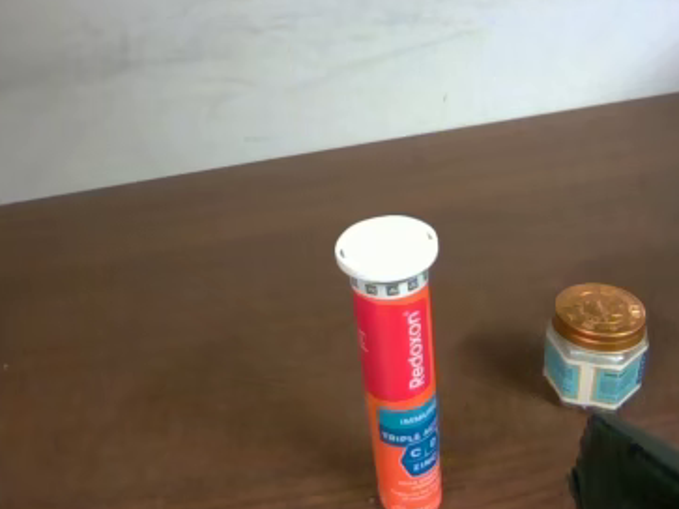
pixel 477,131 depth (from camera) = 0.615m
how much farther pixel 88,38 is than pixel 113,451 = 0.233m
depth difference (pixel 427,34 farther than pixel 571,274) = 0.177m
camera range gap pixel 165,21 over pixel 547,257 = 0.131m
